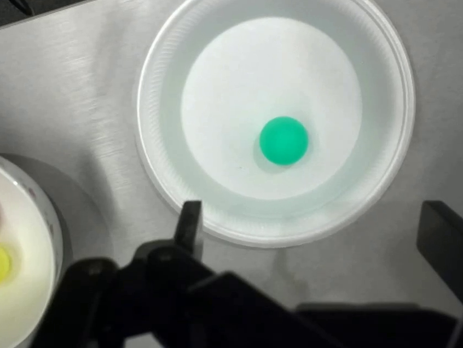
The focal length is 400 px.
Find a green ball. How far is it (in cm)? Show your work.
Position in the image: (284, 141)
Edge pixels: (259, 141), (308, 141)
Size in the image = 308 - 259 = 49 px
True size ≈ 3.8 cm
Distance from the camera = focal length * true size / size in the image = 400 * 3.8 / 49 = 31.0 cm
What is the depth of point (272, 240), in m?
0.344
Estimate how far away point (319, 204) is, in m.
0.346
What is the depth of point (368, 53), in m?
0.319
